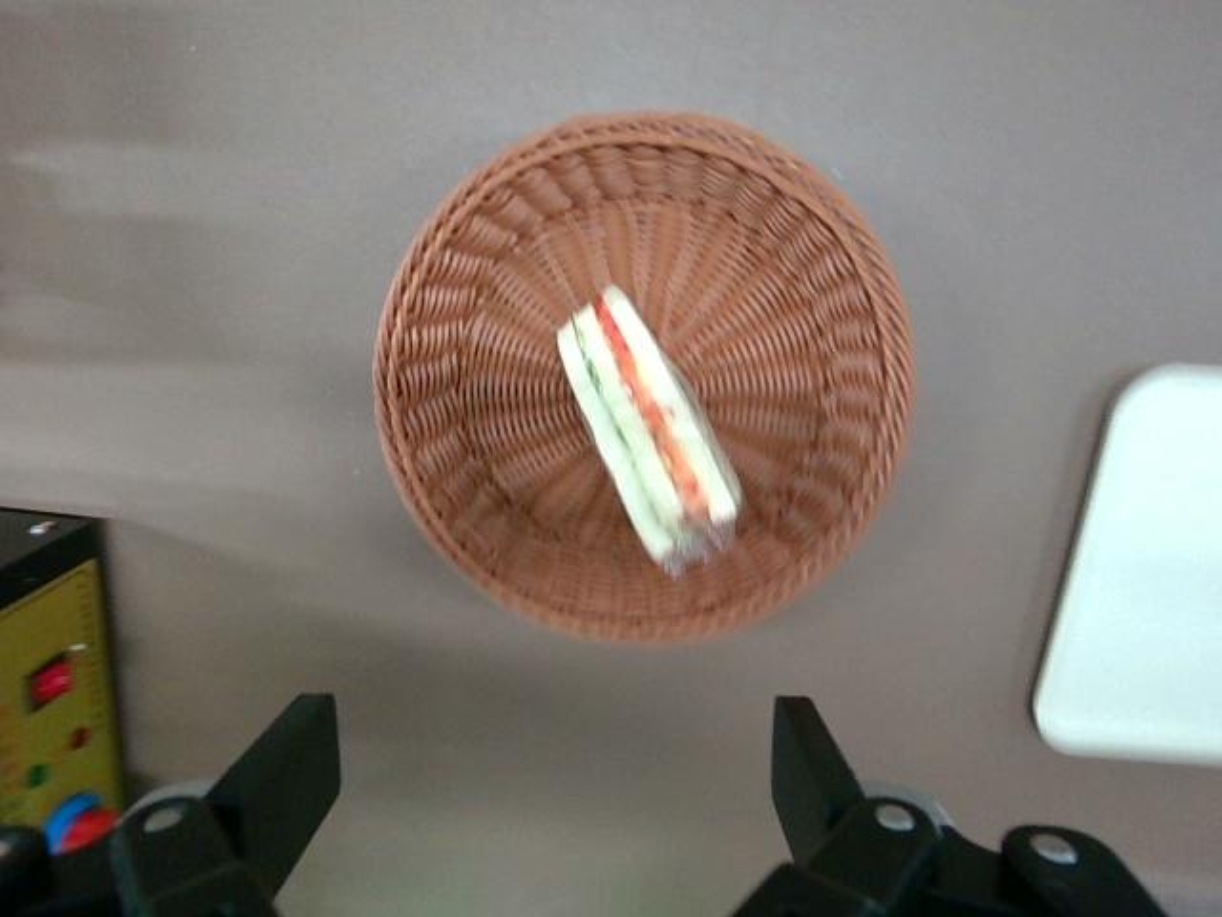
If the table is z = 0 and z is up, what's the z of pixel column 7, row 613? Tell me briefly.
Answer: Relative to the table, the height of pixel column 7, row 613 is 3.4 in.
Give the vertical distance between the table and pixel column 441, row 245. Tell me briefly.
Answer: Measured up from the table, pixel column 441, row 245 is at 2.2 in.
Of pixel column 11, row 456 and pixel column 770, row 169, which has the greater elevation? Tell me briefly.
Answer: Of pixel column 11, row 456 and pixel column 770, row 169, pixel column 770, row 169 is higher.
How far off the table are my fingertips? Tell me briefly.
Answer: The tool tip's height over the table is 12.2 in.
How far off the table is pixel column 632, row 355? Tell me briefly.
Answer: Pixel column 632, row 355 is 2.7 in above the table.
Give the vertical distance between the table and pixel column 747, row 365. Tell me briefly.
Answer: Measured up from the table, pixel column 747, row 365 is at 0.7 in.
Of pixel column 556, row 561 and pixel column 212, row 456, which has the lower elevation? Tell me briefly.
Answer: The one that's lower is pixel column 212, row 456.
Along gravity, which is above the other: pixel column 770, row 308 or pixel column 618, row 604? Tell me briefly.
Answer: The one that's higher is pixel column 618, row 604.
